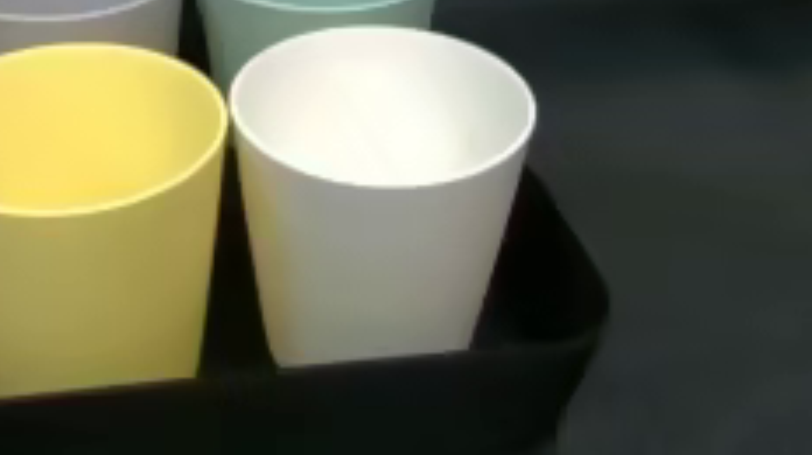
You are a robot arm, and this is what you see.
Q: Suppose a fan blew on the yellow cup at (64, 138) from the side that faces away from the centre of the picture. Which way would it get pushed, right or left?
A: right
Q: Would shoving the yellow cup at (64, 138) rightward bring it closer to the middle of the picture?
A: yes
